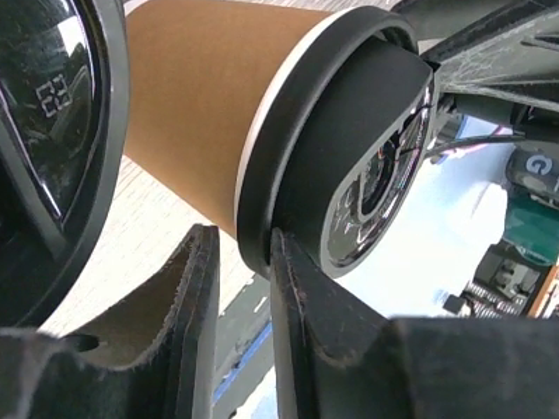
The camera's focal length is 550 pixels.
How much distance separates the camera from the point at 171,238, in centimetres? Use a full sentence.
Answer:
From where the picture was taken, the point at 171,238 is about 27.4 cm away.
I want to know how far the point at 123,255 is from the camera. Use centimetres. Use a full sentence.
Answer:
The point at 123,255 appears at a camera distance of 25.2 cm.
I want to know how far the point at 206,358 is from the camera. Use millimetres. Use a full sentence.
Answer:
The distance from the camera to the point at 206,358 is 111 mm.
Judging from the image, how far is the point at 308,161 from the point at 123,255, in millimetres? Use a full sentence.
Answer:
distance from the point at 308,161 to the point at 123,255 is roughly 142 mm
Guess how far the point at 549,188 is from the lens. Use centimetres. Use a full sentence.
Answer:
Relative to the camera, the point at 549,188 sits at a depth of 79.2 cm.
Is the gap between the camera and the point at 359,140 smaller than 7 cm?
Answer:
nope
